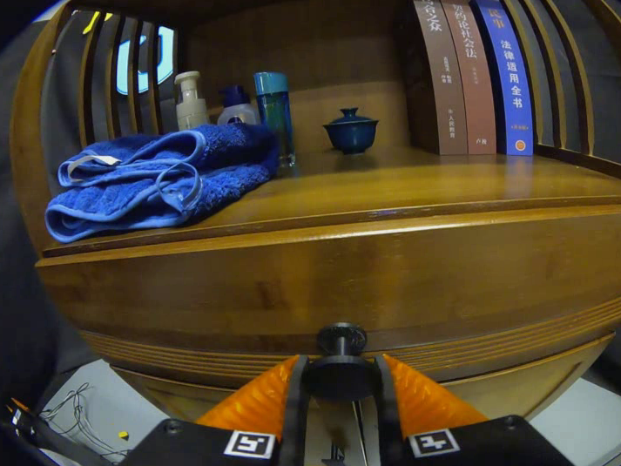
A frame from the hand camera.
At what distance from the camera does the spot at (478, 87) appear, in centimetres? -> Somewhere near 23.8cm.
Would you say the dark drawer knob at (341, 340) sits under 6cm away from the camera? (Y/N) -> N.
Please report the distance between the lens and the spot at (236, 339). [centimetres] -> The depth is 14.5cm.
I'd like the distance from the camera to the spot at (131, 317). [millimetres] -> 154mm or so.
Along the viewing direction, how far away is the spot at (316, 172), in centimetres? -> I'd say 26.7cm.
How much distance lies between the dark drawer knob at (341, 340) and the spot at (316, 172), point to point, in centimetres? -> ~18.8cm
